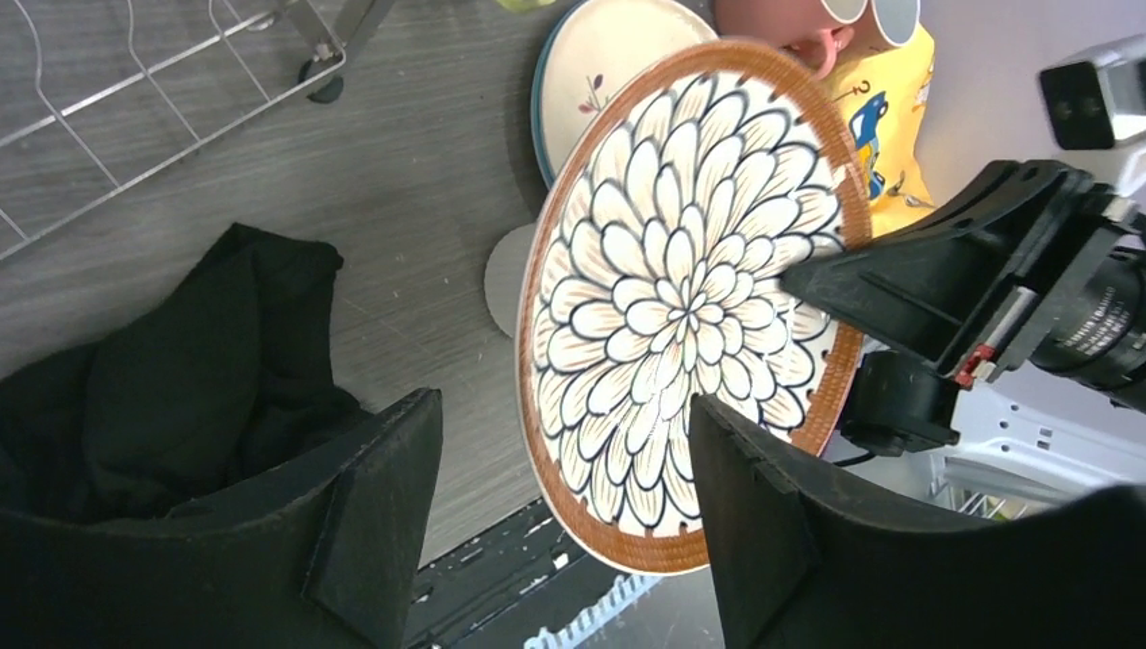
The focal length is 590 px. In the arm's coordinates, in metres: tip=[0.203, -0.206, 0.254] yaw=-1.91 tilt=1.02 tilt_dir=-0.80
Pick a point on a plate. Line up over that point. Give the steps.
Plate: pixel (706, 192)
Going straight down, the gripper lands at: (334, 357)
Gap right in the image: about 0.099 m
Gap up in the image: about 0.073 m
Image right, in the arm's axes = (cos(yaw), sin(yaw)) = (cos(-1.91), sin(-1.91)) = (-0.333, -0.943)
Image up, in the arm's axes = (-sin(yaw), cos(yaw)) = (0.943, -0.333)
Move = gap right * image right + gap up * image up = 0.099 * (-0.333, -0.943) + 0.073 * (0.943, -0.333) = (0.036, -0.118) m
Goal = tip + move = (0.203, -0.206) + (0.036, -0.118) = (0.239, -0.324) m
Distance to move = sqrt(0.036^2 + (-0.118)^2) = 0.123 m
Already lined up (within 0.02 m)? 0.123 >= 0.02, so no
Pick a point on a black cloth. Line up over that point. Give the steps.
Black cloth: pixel (157, 413)
Going straight down, the gripper lands at: (334, 357)
Gap right in the image: about -0.087 m
Gap up in the image: about -0.019 m
Image right, in the arm's axes = (cos(yaw), sin(yaw)) = (cos(-1.91), sin(-1.91)) = (-0.333, -0.943)
Image up, in the arm's axes = (-sin(yaw), cos(yaw)) = (0.943, -0.333)
Move = gap right * image right + gap up * image up = -0.087 * (-0.333, -0.943) + (-0.019) * (0.943, -0.333) = (0.011, 0.088) m
Goal = tip + move = (0.203, -0.206) + (0.011, 0.088) = (0.214, -0.118) m
Distance to move = sqrt(0.011^2 + 0.088^2) = 0.089 m
Already lined up (within 0.02 m)? 0.089 >= 0.02, so no
